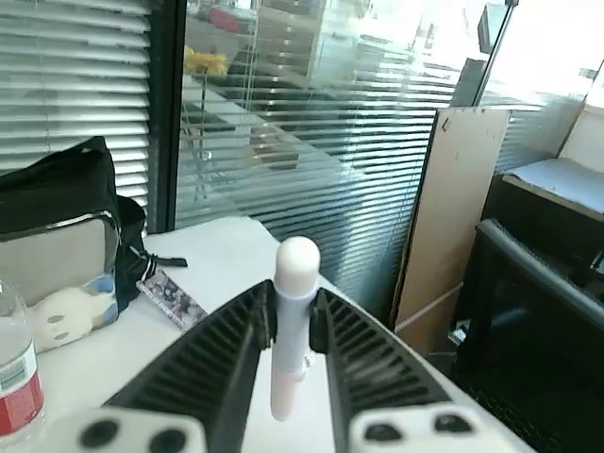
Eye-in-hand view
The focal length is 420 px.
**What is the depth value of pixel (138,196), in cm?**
around 75.5 centimetres

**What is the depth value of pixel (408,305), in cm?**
around 141.0 centimetres

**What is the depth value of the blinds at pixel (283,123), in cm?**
around 90.5 centimetres

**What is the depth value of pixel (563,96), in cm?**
around 169.9 centimetres

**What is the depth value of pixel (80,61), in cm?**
around 60.5 centimetres

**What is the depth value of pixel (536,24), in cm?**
around 131.0 centimetres

